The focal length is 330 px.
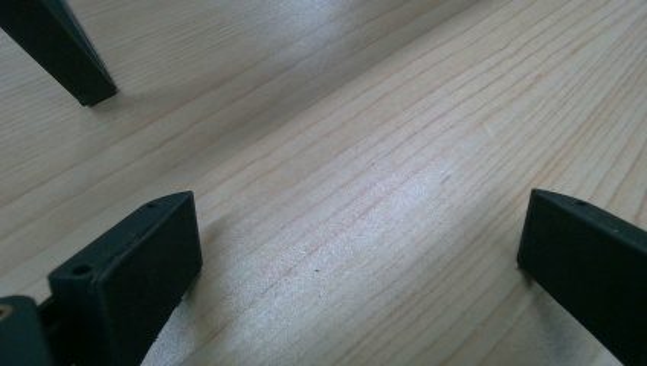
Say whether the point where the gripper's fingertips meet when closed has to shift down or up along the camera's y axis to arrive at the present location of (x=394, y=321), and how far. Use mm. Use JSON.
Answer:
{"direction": "down", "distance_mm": 38}

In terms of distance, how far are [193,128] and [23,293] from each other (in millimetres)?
84

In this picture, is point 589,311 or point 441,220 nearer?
point 589,311

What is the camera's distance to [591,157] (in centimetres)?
13.6

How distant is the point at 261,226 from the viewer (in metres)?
0.12

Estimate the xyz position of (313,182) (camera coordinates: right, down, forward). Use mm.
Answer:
(-4, 0, 132)

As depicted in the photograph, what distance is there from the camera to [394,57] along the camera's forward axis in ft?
0.54

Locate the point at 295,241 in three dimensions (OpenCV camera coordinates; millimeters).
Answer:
(-10, 21, 121)

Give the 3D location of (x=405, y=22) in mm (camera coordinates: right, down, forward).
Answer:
(43, -86, 176)

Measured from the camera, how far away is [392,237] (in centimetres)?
12.1

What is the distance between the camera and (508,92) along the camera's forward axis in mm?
153

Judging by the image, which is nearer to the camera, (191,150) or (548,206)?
(548,206)

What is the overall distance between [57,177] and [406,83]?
157 mm

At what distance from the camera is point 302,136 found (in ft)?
0.47

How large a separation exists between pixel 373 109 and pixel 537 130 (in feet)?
0.24

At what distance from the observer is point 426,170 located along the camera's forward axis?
134 millimetres

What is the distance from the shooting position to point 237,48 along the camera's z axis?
0.17m

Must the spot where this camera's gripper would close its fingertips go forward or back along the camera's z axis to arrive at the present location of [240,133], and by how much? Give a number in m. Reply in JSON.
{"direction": "forward", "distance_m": 0.030}

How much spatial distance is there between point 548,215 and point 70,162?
0.567ft

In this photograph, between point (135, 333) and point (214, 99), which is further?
point (214, 99)

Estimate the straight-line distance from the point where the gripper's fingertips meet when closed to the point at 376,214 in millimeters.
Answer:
17

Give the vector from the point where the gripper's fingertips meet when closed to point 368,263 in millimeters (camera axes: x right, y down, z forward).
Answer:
(6, 21, 4)

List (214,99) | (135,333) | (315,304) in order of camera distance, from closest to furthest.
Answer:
(135,333)
(315,304)
(214,99)

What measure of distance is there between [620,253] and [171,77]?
176mm

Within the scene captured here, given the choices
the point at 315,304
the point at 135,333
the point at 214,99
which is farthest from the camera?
the point at 214,99

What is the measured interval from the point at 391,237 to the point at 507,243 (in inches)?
1.66

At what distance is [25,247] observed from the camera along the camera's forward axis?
121mm
